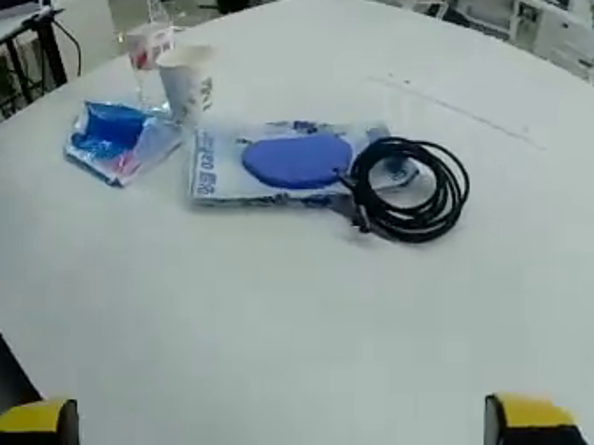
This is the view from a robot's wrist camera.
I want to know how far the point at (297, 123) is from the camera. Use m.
0.404
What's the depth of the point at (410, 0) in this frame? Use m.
1.999
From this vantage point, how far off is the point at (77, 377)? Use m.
0.202
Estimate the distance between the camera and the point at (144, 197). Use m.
0.330
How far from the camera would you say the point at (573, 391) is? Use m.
0.200
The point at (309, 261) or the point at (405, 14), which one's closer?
point at (309, 261)
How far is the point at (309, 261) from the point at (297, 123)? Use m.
0.187
